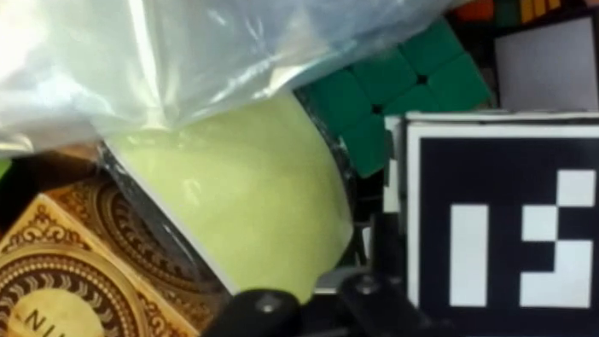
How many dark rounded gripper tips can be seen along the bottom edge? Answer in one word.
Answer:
Two
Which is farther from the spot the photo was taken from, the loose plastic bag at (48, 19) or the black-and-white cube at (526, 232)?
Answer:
the loose plastic bag
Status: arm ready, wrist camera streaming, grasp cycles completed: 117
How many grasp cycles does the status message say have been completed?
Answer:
The status message says 117 grasp cycles have been completed.
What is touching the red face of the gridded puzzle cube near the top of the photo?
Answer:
The visible face of that puzzle cube is green, not red, and clear plastic lies over part of it.
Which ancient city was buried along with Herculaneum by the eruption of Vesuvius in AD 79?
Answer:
Pompeii
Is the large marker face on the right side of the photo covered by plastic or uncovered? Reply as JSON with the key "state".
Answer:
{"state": "uncovered"}
